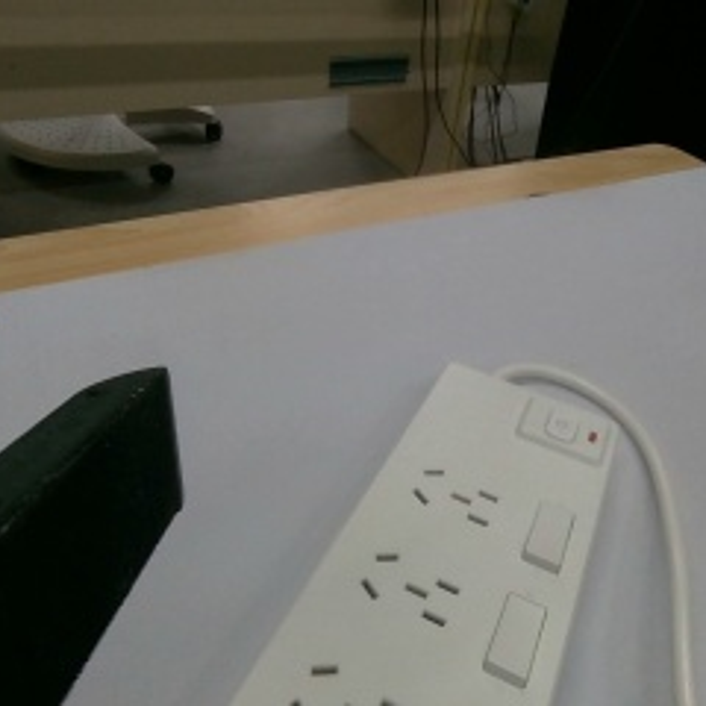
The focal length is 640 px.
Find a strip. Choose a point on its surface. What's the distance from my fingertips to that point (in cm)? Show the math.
Where the fingertips would meet: pixel (455, 395), depth: about 11.4 cm
Strip: pixel (439, 575), depth: about 22.0 cm
Ahead = object depth - fingertip depth = 22.0 - 11.4 = 10.6 cm
Right of the fingertips: about 0.4 cm
Down from the fingertips: about 6.9 cm
Distance = sqrt(ahead^2 + right^2 + down^2) = sqrt(10.6^2 + 0.4^2 + 6.9^2) = 12.7 cm
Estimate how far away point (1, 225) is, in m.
1.484
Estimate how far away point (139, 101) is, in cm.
130.7
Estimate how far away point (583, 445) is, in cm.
27.4
